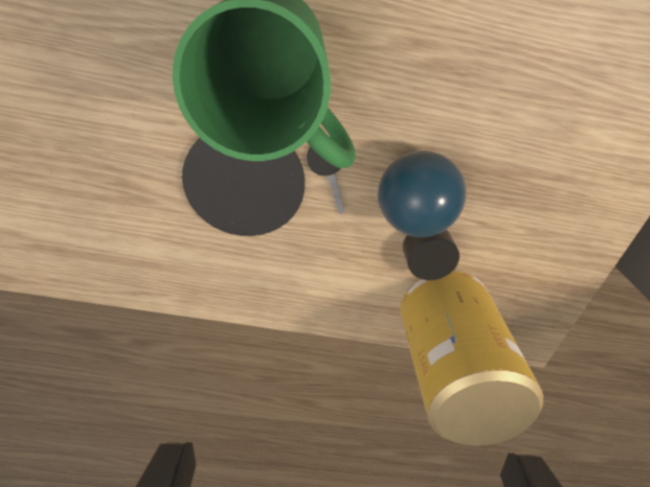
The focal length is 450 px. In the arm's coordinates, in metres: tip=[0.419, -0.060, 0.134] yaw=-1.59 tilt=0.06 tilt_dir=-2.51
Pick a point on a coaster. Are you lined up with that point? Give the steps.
Coaster: pixel (242, 190)
Where the gripper would land: (321, 144)
Gap right in the picture ≈ -0.055 m
Gap up in the picture ≈ -0.034 m
Picture right, in the arm's axes = (cos(yaw), sin(yaw)) = (cos(-1.59), sin(-1.59)) = (-0.019, -1.000)
Picture up, in the arm's axes = (-sin(yaw), cos(yaw)) = (1.000, -0.019)
Move = gap right × picture right + gap up × picture up = -0.055 × (-0.019, -1.000) + (-0.034) × (1.000, -0.019) = (-0.033, 0.056) m
New position = tip + move = (0.419, -0.060) + (-0.033, 0.056) = (0.386, -0.004) m
Length of the move = √((-0.033)² + 0.056²) = 0.065 m
Lined up (within 0.02 m)? 0.065 ≥ 0.02, so no
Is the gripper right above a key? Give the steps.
Key: pixel (326, 171)
Where the gripper would land: (321, 144)
Gap right in the picture ≈ 0.003 m
Gap up in the picture ≈ -0.019 m
Picture right, in the arm's axes = (cos(yaw), sin(yaw)) = (cos(-1.59), sin(-1.59)) = (-0.019, -1.000)
Picture up, in the arm's axes = (-sin(yaw), cos(yaw)) = (1.000, -0.019)
Move = gap right × picture right + gap up × picture up = 0.003 × (-0.019, -1.000) + (-0.019) × (1.000, -0.019) = (-0.019, -0.003) m
New position = tip + move = (0.419, -0.060) + (-0.019, -0.003) = (0.400, -0.063) m
Length of the move = √((-0.019)² + (-0.003)²) = 0.019 m
Lined up (within 0.02 m)? 0.019 < 0.02, so yes
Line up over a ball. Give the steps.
Ball: pixel (422, 193)
Where the gripper would land: (321, 144)
Gap right in the picture ≈ 0.059 m
Gap up in the picture ≈ -0.011 m
Picture right, in the arm's axes = (cos(yaw), sin(yaw)) = (cos(-1.59), sin(-1.59)) = (-0.019, -1.000)
Picture up, in the arm's axes = (-sin(yaw), cos(yaw)) = (1.000, -0.019)
Move = gap right × picture right + gap up × picture up = 0.059 × (-0.019, -1.000) + (-0.011) × (1.000, -0.019) = (-0.012, -0.059) m
New position = tip + move = (0.419, -0.060) + (-0.012, -0.059) = (0.407, -0.119) m
Length of the move = √((-0.012)² + (-0.059)²) = 0.060 m
Already lined up (within 0.02 m)? 0.060 ≥ 0.02, so no
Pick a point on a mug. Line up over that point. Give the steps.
Mug: pixel (259, 78)
Where the gripper would land: (321, 144)
Gap right in the picture ≈ -0.040 m
Gap up in the picture ≈ 0.043 m
Picture right, in the arm's axes = (cos(yaw), sin(yaw)) = (cos(-1.59), sin(-1.59)) = (-0.019, -1.000)
Picture up, in the arm's axes = (-sin(yaw), cos(yaw)) = (1.000, -0.019)
Move = gap right × picture right + gap up × picture up = -0.040 × (-0.019, -1.000) + 0.043 × (1.000, -0.019) = (0.044, 0.039) m
New position = tip + move = (0.419, -0.060) + (0.044, 0.039) = (0.463, -0.021) m
Length of the move = √(0.044² + 0.039²) = 0.059 m
Already lined up (within 0.02 m)? 0.059 ≥ 0.02, so no
